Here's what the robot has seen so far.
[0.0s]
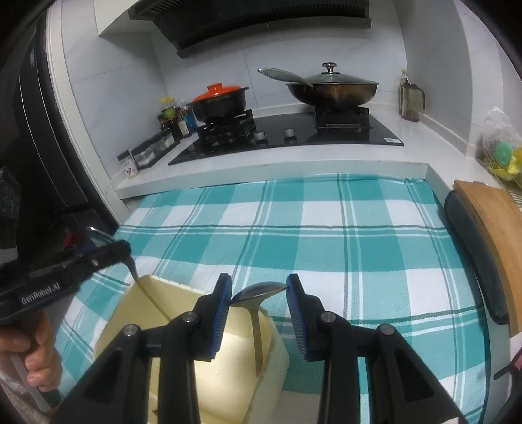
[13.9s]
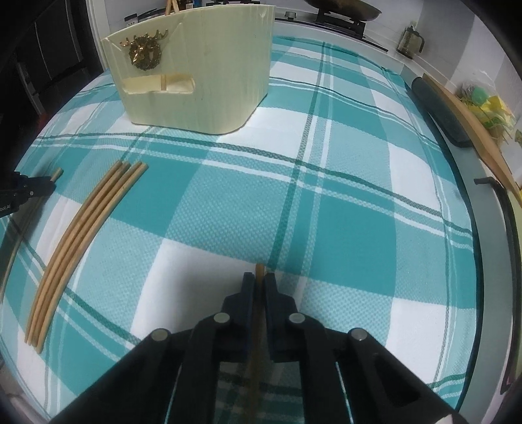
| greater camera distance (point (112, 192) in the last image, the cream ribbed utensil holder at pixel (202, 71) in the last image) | point (112, 192) in the last image |
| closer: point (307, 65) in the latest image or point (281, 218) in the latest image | point (281, 218) in the latest image |
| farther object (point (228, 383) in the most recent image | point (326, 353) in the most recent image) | point (228, 383) in the most recent image |
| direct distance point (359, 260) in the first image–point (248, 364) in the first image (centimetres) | 21.4 |
